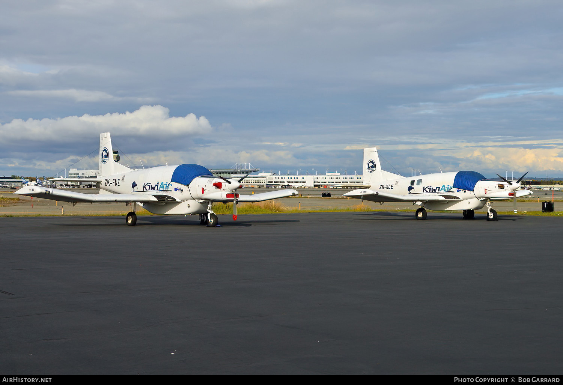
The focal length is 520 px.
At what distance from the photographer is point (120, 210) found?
49.2m

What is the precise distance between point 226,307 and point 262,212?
34726mm

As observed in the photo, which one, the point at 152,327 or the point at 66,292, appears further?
the point at 66,292

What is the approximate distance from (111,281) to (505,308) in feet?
22.5

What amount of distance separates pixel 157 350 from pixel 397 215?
113 ft

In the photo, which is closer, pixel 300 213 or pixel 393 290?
pixel 393 290

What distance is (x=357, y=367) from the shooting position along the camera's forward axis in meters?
4.95

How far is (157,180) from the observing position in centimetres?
2734

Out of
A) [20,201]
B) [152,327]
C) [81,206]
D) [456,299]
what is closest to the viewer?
[152,327]

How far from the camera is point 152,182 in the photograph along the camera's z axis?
2762 cm

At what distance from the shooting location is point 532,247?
1584 cm

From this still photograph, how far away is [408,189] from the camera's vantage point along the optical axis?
3553 cm

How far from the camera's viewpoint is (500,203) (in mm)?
61750

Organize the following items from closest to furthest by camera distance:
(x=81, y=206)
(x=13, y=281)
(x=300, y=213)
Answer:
(x=13, y=281), (x=300, y=213), (x=81, y=206)

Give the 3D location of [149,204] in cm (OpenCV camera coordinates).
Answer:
(-705, 65, 2753)

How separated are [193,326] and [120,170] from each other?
88.6 ft

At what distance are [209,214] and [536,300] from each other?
63.9 feet

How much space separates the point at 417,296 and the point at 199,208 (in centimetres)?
1916

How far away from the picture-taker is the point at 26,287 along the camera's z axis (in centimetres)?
908

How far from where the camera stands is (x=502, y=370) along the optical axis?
15.9ft

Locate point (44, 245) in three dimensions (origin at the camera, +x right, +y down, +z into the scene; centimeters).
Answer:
(-759, 169, 1653)

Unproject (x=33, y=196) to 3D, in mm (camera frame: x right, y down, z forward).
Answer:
(-11515, 183, 23938)
